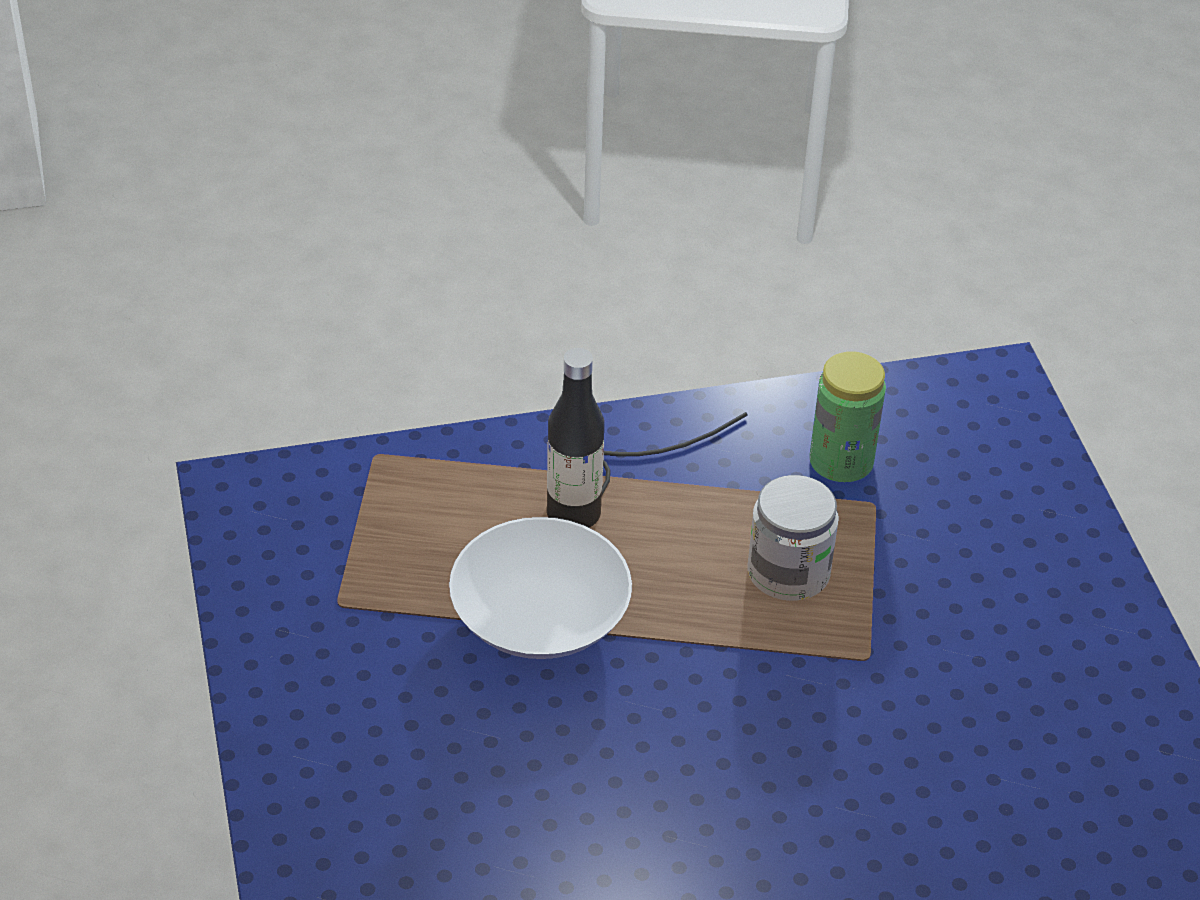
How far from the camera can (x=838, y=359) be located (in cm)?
257.8

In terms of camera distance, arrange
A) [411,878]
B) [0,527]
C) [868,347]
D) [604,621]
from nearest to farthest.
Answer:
[411,878]
[604,621]
[0,527]
[868,347]

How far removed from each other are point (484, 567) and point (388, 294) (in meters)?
1.62

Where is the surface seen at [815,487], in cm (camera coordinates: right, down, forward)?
(22.6, 3.9, 248.0)

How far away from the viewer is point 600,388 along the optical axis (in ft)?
12.81

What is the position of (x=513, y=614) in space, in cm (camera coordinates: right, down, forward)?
(-9.1, 17.3, 248.6)

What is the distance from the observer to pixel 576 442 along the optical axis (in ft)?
8.14

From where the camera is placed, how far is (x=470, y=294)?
405.9cm

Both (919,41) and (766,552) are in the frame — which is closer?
(766,552)

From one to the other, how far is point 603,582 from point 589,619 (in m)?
0.04

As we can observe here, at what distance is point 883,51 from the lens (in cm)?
459.2

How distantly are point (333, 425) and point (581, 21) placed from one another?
3.955 feet

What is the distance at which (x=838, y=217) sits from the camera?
4233 mm

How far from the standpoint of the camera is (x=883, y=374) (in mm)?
2564

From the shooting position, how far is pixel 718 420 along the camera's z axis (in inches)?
106.66

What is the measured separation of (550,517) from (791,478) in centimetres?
27.6

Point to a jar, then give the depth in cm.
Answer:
(847, 417), 256.5 cm

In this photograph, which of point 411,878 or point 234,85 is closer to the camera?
point 411,878
